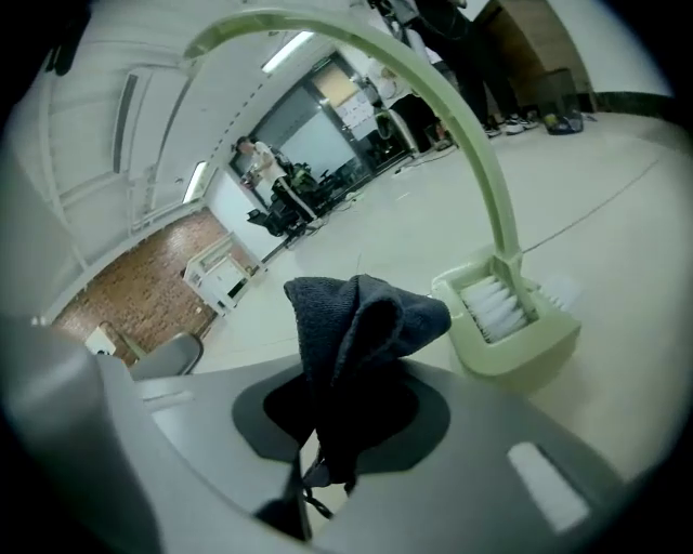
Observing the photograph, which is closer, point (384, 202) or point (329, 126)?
point (384, 202)

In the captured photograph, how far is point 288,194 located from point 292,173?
28.1cm

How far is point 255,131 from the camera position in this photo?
2.666 m

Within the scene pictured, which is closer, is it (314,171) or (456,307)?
(456,307)

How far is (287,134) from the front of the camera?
2660 mm

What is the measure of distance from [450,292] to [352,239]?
1.804ft

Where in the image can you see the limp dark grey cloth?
[362,320]

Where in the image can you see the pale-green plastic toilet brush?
(488, 206)

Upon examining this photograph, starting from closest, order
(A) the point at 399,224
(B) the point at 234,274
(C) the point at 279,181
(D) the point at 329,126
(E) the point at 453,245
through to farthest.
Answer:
(E) the point at 453,245 < (A) the point at 399,224 < (C) the point at 279,181 < (D) the point at 329,126 < (B) the point at 234,274

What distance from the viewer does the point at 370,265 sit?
1.429 feet

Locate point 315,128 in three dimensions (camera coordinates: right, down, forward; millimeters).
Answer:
(-617, -2792, 2525)

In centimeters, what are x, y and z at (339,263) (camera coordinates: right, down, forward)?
(-3.0, -3.3, 59.2)

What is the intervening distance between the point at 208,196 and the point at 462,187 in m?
5.361

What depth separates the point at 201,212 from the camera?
11.094 feet

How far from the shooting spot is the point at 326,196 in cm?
264.2

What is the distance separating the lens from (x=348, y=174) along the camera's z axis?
2.999 m

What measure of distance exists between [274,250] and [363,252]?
4018 mm

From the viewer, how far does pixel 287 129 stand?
259.1 cm

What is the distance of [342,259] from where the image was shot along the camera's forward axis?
0.607m
